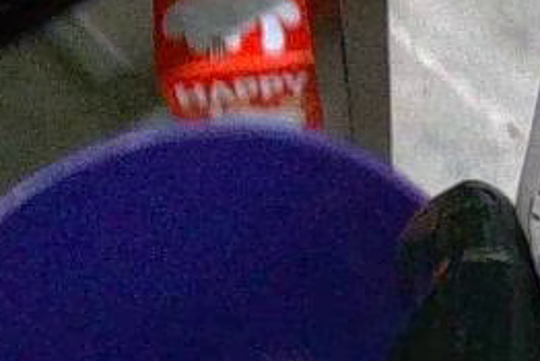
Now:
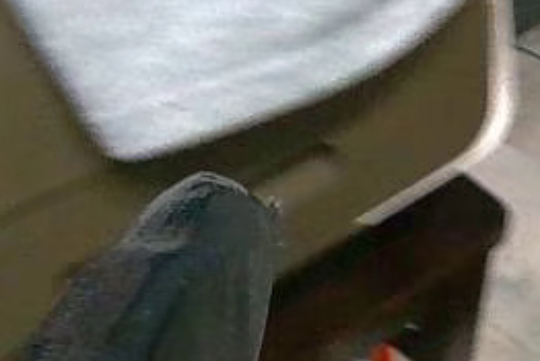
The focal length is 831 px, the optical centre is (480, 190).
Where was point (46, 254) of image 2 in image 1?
out of view
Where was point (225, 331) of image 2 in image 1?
on the gripper
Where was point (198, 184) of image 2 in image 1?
out of view
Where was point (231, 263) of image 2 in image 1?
on the gripper
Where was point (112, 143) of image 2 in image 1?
out of view
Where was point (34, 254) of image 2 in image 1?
out of view
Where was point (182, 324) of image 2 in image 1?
on the gripper
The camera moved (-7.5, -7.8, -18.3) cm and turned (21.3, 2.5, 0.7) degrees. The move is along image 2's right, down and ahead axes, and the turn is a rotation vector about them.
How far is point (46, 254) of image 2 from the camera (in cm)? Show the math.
In image 1: out of view, so can't triangulate
Estimated depth ~ 30.0 cm
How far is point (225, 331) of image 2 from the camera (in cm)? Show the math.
In image 1: it moves with the camera, so can't triangulate
Estimated depth ~ 8.3 cm
